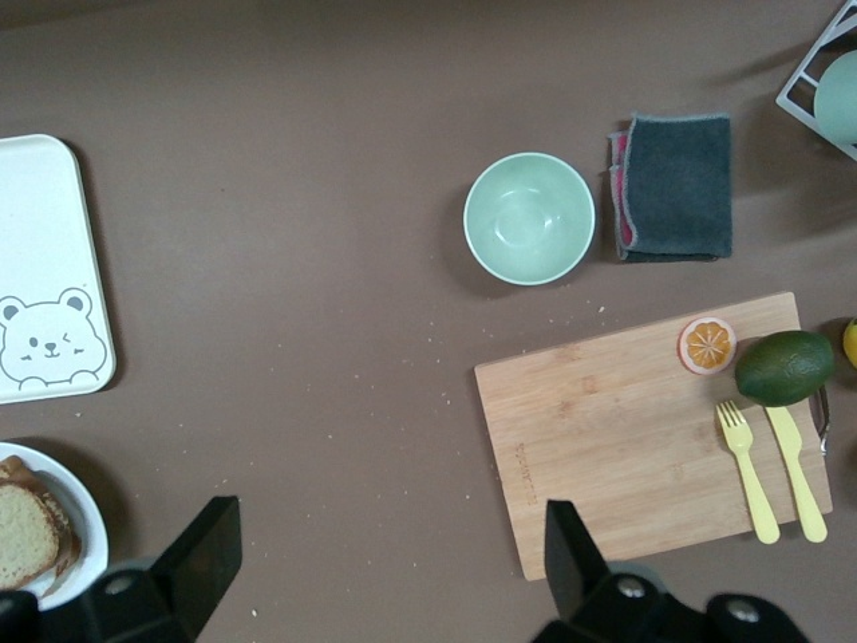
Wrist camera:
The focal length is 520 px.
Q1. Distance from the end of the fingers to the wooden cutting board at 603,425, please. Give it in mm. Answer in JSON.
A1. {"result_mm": 412}

